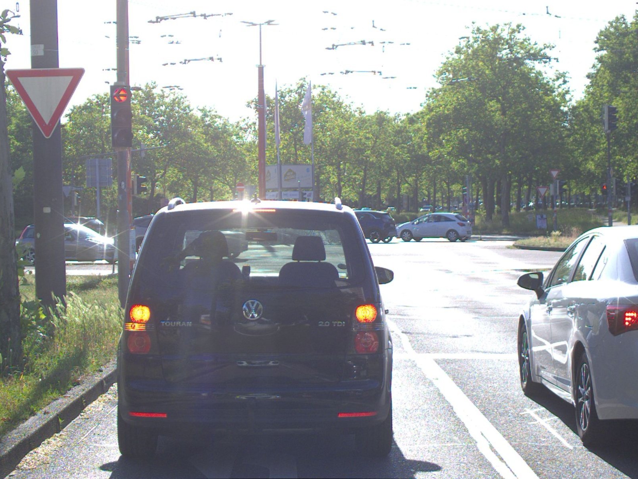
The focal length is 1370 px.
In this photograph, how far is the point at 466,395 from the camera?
11.8m

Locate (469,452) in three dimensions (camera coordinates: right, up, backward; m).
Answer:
(0.99, -1.39, -8.99)

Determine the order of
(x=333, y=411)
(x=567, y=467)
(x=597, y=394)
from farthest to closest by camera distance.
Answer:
(x=597, y=394) → (x=567, y=467) → (x=333, y=411)

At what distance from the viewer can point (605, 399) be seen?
28.3 feet

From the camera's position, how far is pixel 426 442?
9.39 m

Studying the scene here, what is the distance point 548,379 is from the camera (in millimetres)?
11280

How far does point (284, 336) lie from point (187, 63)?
25.8 m

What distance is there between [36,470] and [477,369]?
259 inches

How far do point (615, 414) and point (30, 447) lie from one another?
3.66m

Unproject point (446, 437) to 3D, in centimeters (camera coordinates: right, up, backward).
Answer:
(90, -138, -965)

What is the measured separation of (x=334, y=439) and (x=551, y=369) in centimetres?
323

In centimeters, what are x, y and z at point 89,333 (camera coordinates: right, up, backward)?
(-229, -93, -1357)

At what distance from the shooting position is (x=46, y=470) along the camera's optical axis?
8160 mm

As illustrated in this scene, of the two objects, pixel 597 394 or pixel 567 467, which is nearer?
pixel 567 467

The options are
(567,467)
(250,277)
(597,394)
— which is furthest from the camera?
(250,277)

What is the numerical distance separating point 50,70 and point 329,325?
7472 millimetres

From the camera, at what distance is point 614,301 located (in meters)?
8.68

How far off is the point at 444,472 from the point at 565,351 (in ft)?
7.21

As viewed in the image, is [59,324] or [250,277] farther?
[59,324]

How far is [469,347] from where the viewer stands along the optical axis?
16155mm

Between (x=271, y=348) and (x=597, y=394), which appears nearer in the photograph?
(x=271, y=348)

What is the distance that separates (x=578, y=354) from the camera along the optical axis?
9640 mm

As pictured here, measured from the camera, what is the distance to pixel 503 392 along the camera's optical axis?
12004mm
